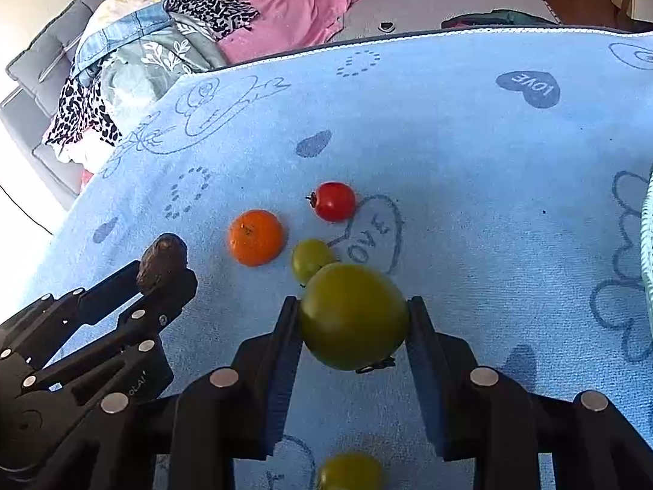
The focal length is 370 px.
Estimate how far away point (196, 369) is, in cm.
20.9
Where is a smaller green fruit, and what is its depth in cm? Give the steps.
Location: (309, 254)
Endpoints: (292, 271), (326, 244)
Size in pixels = √((326 - 292)² + (271 - 244)²) = 43 px
Real size ≈ 2.6 cm
Distance from the camera = focal length · real size / size in pixels = 370 · 2.6 / 43 = 22.4 cm
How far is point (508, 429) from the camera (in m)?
0.058
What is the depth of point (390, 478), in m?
0.146
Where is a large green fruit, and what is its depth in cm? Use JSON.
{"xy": [353, 316], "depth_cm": 10.5}
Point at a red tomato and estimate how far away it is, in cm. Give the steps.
Location: (332, 202)
Endpoints: (319, 186), (350, 217)
Size in pixels = √((350 - 319)² + (217 - 186)²) = 44 px
Real size ≈ 3.0 cm
Distance from the camera = focal length · real size / size in pixels = 370 · 3.0 / 44 = 25.2 cm
